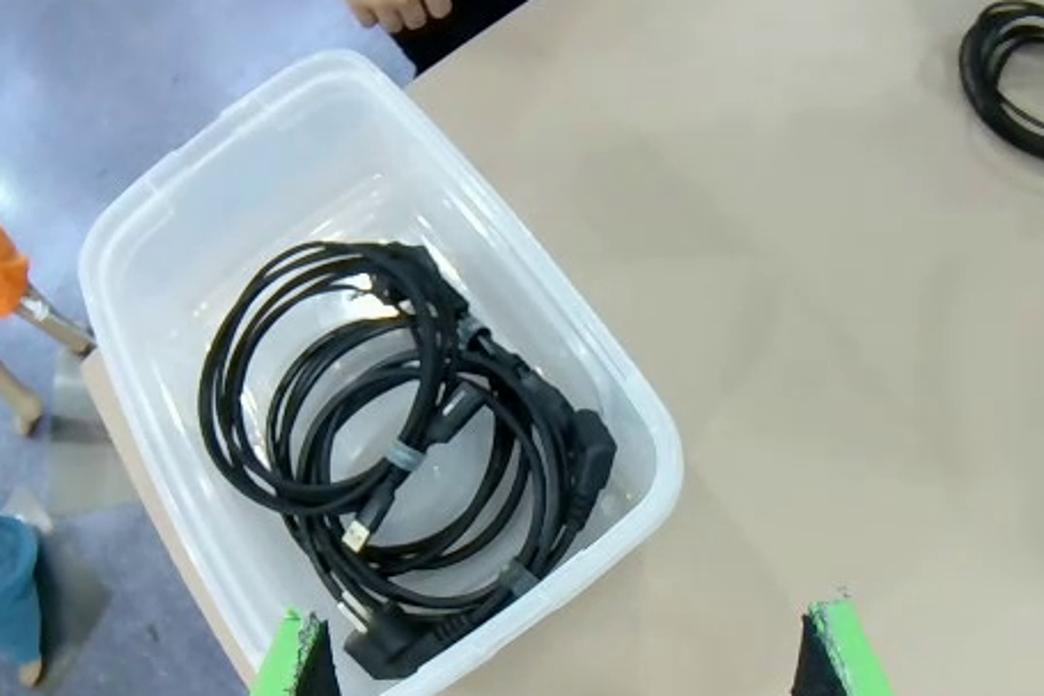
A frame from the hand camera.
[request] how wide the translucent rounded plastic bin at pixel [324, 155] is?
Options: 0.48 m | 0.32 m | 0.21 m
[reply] 0.21 m
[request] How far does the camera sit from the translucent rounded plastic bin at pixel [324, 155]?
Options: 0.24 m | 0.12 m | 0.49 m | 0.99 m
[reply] 0.49 m
